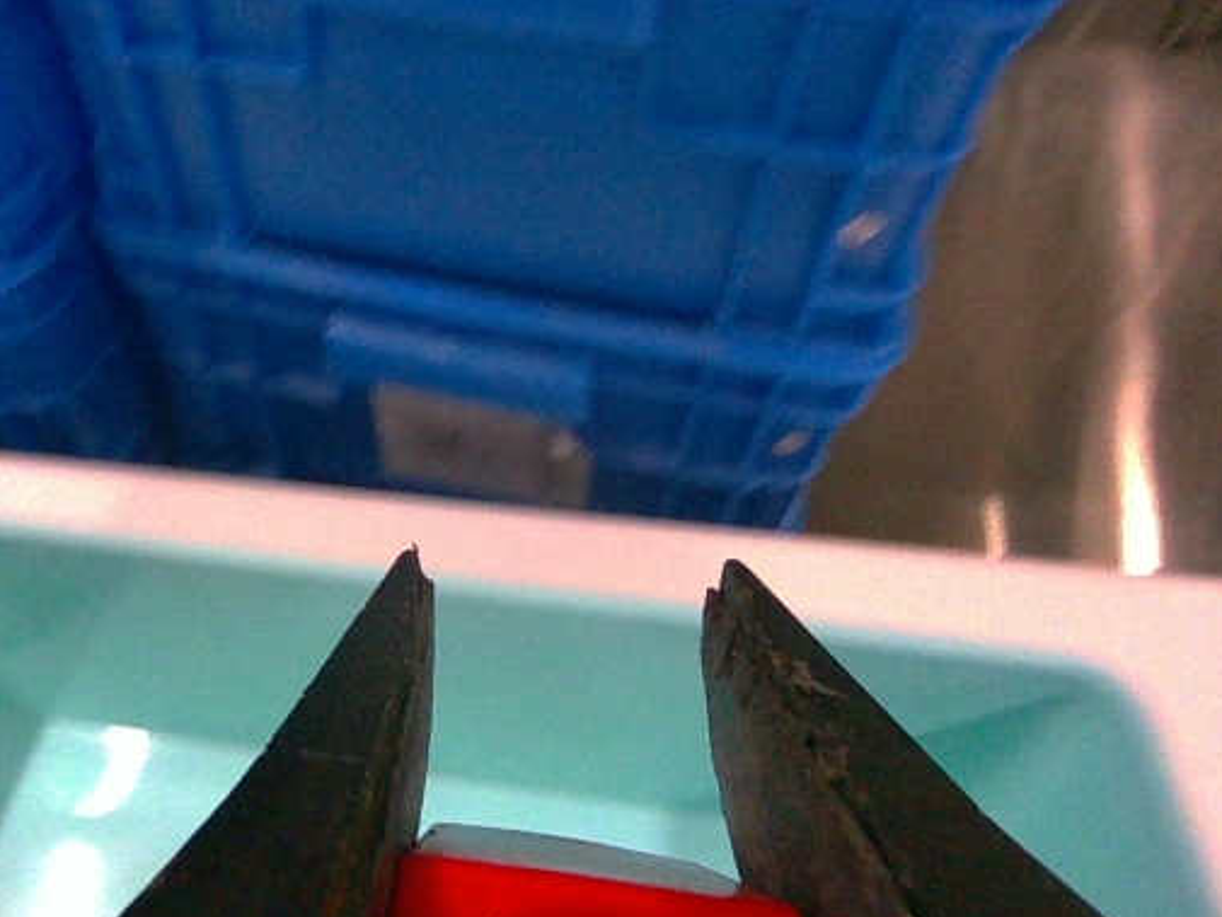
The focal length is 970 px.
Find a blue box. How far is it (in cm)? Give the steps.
Location: (313, 368)
Edge pixels: (154, 348), (834, 433)
Size in pixels = sqrt((834 - 154)**2 + (433 - 348)**2) = 685 px
Physical size ~ 29.0 cm
Depth = focal length * physical size / size in pixels = 970 * 29.0 / 685 = 41.1 cm
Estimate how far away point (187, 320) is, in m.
0.411
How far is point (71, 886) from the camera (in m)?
0.267
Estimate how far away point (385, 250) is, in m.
0.365
